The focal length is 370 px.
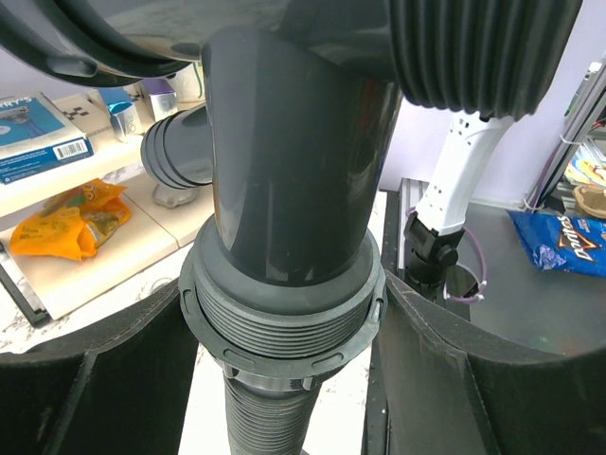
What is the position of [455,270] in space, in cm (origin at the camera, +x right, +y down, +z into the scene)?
(29.2, 7.5, 71.7)

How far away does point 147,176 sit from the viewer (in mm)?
832

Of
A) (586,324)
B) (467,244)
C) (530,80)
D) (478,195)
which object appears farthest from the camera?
(478,195)

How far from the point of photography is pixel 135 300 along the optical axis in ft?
2.04

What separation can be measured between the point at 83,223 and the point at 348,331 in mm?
640

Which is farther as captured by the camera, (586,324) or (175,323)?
(586,324)

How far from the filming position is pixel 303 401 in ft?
0.45

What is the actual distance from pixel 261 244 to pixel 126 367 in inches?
1.62

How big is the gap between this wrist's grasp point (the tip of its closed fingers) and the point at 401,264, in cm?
60.7

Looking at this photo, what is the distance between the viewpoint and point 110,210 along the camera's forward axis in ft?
2.29

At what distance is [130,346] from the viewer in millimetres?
83

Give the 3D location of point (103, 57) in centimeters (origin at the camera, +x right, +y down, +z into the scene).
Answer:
(-4.6, -3.9, 8.3)

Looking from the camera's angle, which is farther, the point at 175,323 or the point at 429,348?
the point at 175,323

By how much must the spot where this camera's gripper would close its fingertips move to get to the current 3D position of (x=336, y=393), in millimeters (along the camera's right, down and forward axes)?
(51, 213, 381)

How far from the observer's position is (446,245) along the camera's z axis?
1.934 ft

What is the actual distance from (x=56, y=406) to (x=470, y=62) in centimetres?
8.7

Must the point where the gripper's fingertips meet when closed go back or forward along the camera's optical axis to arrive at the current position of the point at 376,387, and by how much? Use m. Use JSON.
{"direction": "forward", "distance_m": 0.393}

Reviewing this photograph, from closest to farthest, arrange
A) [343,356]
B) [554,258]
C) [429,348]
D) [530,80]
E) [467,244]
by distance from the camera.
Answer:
[530,80] < [429,348] < [343,356] < [554,258] < [467,244]

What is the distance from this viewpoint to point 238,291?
100 millimetres

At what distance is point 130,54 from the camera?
3.32 inches

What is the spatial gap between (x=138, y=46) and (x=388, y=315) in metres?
0.10

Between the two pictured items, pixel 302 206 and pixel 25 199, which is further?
pixel 25 199

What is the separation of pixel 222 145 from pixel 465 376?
0.07 metres

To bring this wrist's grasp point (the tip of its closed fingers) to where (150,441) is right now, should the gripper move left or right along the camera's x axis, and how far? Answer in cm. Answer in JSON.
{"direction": "left", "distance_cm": 3.4}

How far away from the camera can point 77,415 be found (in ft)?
0.21

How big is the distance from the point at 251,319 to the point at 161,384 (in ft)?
0.10

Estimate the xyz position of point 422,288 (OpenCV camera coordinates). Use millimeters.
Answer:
(212, 102, 671)
